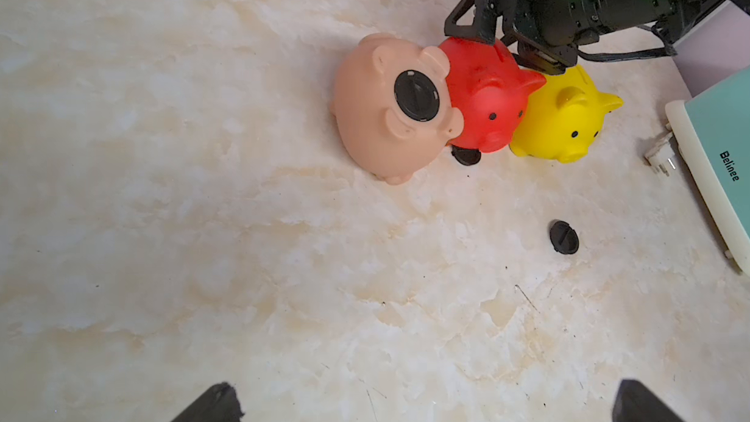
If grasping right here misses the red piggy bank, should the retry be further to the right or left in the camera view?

right

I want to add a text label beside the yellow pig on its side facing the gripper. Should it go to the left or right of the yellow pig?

left

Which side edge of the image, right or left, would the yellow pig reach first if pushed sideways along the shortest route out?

right

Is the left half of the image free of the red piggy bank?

yes

